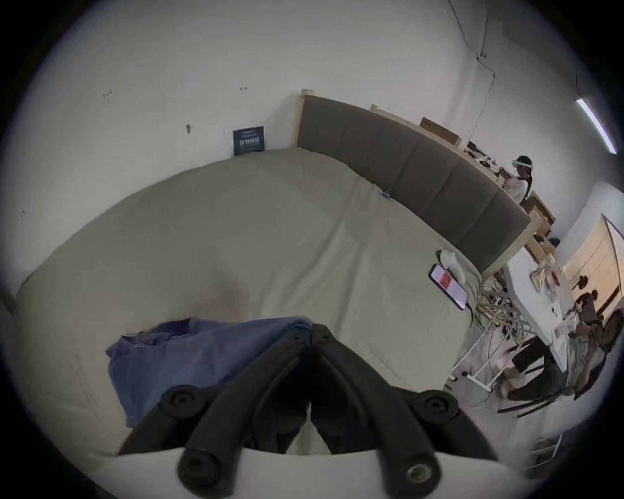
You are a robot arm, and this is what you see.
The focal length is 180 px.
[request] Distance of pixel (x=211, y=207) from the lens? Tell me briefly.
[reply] In this image, the depth of pixel (x=211, y=207) is roughly 0.504 m.
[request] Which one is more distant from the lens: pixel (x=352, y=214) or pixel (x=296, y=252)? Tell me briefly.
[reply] Seen from the camera, of pixel (x=352, y=214) and pixel (x=296, y=252) the further one is pixel (x=352, y=214).
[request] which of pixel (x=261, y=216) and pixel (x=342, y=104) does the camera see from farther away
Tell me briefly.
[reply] Of pixel (x=261, y=216) and pixel (x=342, y=104), the more remote from the camera is pixel (x=342, y=104).
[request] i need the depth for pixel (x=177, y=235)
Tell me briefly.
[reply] Looking through the camera, pixel (x=177, y=235) is about 0.412 m away.
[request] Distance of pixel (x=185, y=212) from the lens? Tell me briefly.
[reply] The distance between the lens and pixel (x=185, y=212) is 0.474 m.
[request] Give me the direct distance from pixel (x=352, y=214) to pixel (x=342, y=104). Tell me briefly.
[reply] Pixel (x=342, y=104) lies at a distance from pixel (x=352, y=214) of about 0.540 m.
